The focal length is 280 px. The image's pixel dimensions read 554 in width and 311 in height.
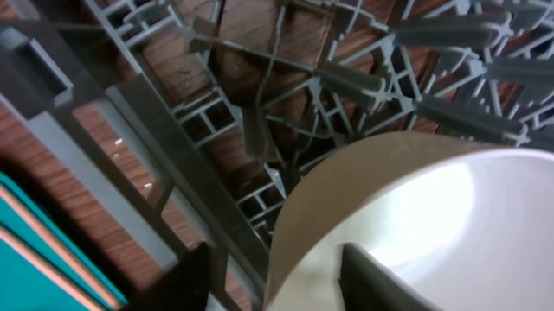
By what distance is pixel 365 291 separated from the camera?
0.068 metres

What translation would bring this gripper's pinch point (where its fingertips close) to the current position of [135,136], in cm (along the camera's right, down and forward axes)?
(-6.3, -4.3, 3.3)

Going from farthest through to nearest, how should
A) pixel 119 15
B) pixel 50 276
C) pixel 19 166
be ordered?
pixel 50 276, pixel 19 166, pixel 119 15

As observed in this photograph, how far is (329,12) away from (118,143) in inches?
6.65

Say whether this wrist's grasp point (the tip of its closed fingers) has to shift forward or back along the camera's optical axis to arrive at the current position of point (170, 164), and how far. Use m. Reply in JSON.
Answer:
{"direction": "forward", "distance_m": 0.047}

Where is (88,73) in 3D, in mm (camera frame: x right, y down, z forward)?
(-81, -35, 122)

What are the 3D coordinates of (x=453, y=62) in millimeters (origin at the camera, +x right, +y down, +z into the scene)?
(114, -59, 178)

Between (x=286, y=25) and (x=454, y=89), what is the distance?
0.128 m

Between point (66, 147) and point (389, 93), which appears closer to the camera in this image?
point (66, 147)

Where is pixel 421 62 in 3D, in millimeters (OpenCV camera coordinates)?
(101, -63, 190)

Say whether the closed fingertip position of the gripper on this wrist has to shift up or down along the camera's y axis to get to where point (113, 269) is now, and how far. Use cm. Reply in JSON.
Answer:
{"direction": "down", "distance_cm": 6.3}

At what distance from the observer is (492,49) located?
7.32 inches

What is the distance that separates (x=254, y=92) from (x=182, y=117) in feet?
0.164

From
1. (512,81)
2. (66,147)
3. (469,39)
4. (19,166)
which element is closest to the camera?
(66,147)

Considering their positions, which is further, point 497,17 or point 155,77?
point 155,77

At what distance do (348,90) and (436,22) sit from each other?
59 mm

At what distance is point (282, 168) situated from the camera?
0.661 feet

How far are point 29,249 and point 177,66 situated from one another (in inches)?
7.34

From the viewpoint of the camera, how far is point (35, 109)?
90 mm

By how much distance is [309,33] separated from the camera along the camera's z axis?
18.0 centimetres

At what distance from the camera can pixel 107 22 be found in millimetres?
153

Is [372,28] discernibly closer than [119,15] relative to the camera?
No

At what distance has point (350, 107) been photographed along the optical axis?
0.635 ft

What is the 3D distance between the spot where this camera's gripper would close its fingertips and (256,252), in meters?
0.105

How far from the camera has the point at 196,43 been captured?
0.552ft

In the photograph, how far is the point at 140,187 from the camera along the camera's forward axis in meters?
0.214

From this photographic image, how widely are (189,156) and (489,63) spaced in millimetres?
207
